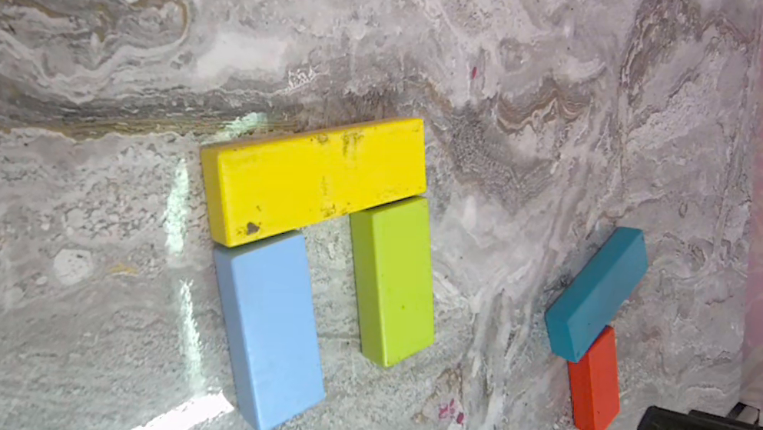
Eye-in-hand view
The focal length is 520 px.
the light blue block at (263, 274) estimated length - 62 mm
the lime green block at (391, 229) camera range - 202 mm
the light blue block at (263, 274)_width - 31 mm
